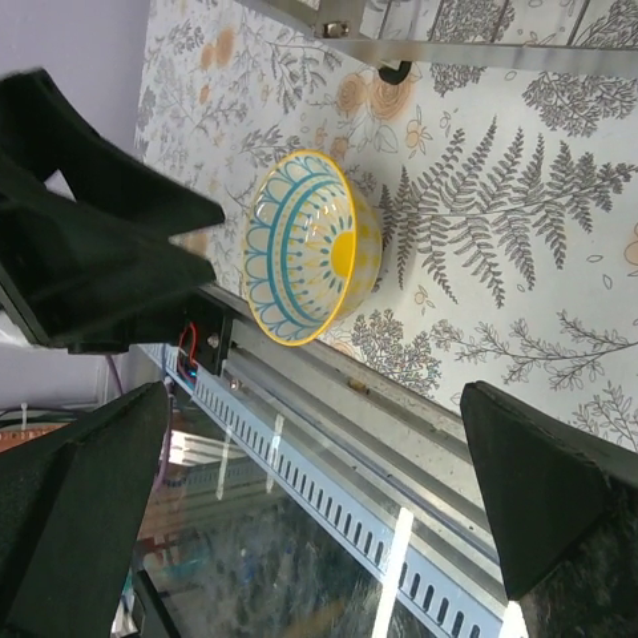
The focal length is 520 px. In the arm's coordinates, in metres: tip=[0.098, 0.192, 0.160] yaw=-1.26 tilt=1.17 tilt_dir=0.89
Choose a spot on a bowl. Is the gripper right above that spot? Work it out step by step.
Bowl: at (314, 246)
Where the gripper would land: (577, 365)
Offset right in the picture ~ -0.181 m
Offset up in the picture ~ 0.077 m
Picture right, in the arm's axes = (cos(yaw), sin(yaw)) = (cos(-1.26), sin(-1.26)) = (0.306, -0.952)
Picture up, in the arm's axes = (-sin(yaw), cos(yaw)) = (0.952, 0.306)
Move = offset right * picture right + offset up * picture up = -0.181 * (0.306, -0.952) + 0.077 * (0.952, 0.306) = (0.018, 0.196) m
New position = tip + move = (0.098, 0.192) + (0.018, 0.196) = (0.116, 0.388) m
Length of the move = sqrt(0.018**2 + 0.196**2) = 0.197 m
Lined up (within 0.02 m)? 0.197 >= 0.02, so no
